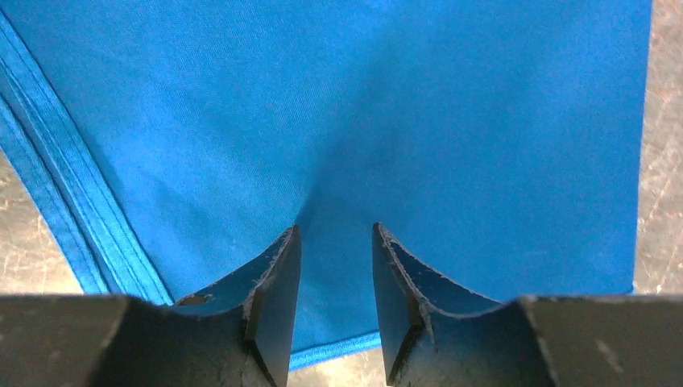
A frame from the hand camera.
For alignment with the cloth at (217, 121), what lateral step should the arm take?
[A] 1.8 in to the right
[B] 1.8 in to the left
B
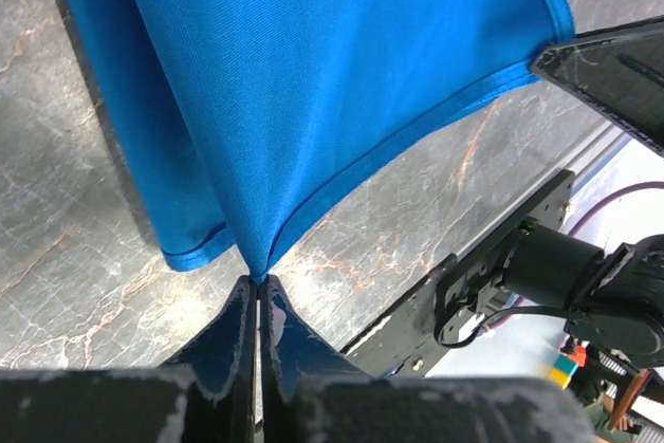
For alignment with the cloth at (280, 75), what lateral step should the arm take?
0.3 in to the right
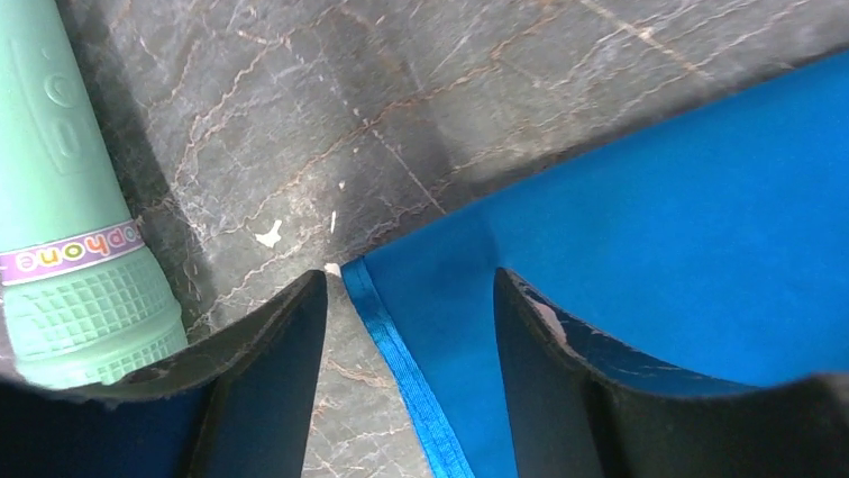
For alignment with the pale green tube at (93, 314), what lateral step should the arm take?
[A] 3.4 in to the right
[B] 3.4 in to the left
B
